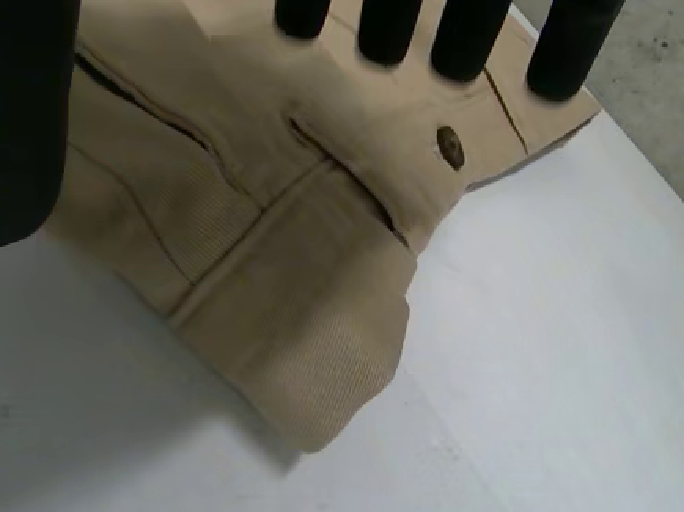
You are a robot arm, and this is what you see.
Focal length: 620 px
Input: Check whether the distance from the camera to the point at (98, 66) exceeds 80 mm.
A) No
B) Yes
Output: B
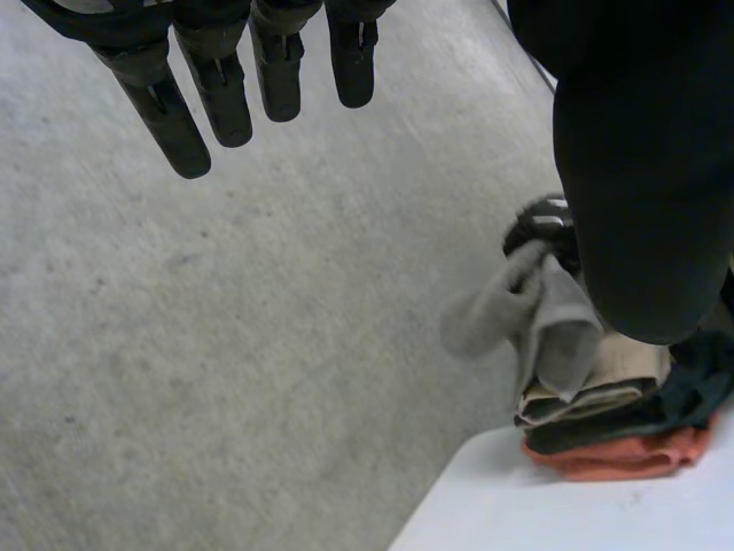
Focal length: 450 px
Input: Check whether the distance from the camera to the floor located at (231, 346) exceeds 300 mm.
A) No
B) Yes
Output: B
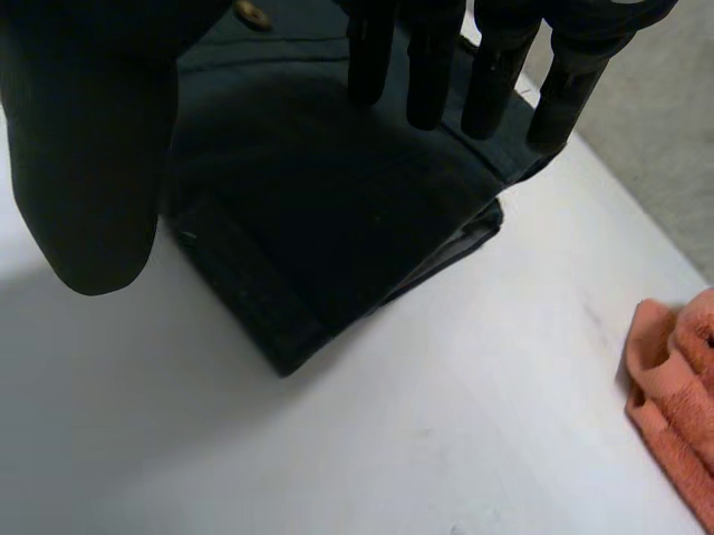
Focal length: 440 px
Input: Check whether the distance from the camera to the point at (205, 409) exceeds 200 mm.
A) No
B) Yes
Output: A
